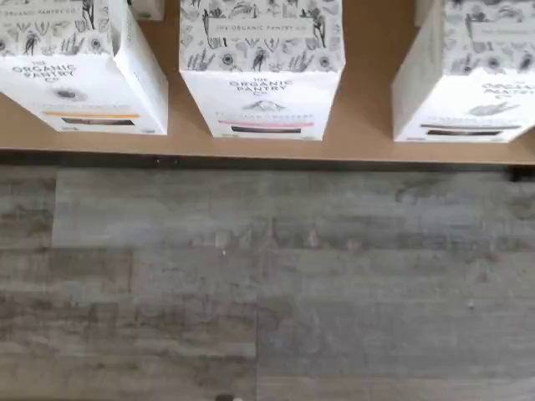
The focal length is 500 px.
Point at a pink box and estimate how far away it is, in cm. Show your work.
Position in the image: (261, 75)
Edges: (180, 70), (342, 70)
Apparent size = 342 - 180 = 162 px
Actual size ~ 11.9 cm
Depth = focal length * actual size / apparent size = 500 * 11.9 / 162 = 36.7 cm
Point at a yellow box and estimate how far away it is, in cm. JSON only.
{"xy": [76, 75], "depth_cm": 40.7}
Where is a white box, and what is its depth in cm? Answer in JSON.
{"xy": [468, 79], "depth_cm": 37.3}
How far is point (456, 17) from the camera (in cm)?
36.7
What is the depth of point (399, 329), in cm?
58.3
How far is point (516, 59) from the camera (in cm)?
36.3
